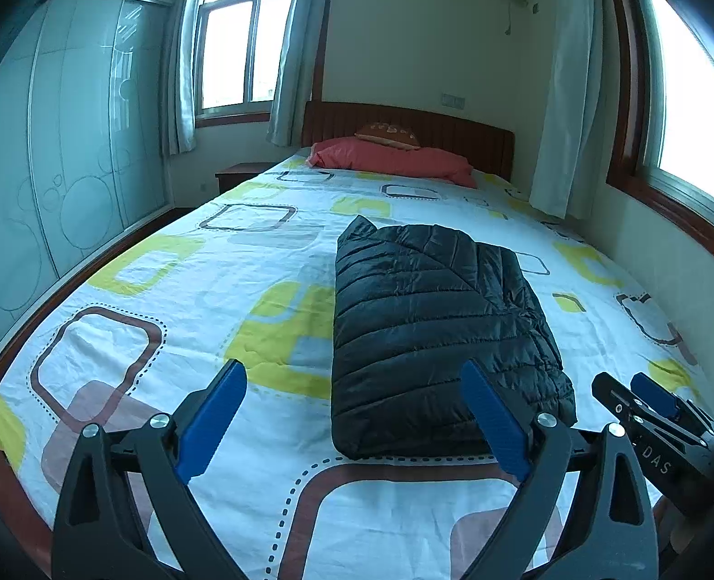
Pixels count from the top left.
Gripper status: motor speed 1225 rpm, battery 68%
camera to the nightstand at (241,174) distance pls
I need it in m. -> About 1.63 metres
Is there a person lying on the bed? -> No, nobody is on the bed.
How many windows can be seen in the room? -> Two windows.
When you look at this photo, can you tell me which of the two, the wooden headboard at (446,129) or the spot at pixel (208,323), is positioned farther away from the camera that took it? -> The wooden headboard at (446,129)
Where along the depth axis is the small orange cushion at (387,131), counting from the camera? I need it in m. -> About 1.40 metres
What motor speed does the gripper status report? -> The reported motor speed is 1225 rpm.
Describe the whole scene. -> This is a bedroom with a large bed covered in a white sheet patterned with rounded squares, and a dark quilted garment lies folded on it. Pillows rest against a dark wooden headboard, with curtained windows and a pale blue wardrobe around the bed. Black gripper arms with blue pads reach in from the bottom of the view.
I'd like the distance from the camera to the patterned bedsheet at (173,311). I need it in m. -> About 0.35 metres
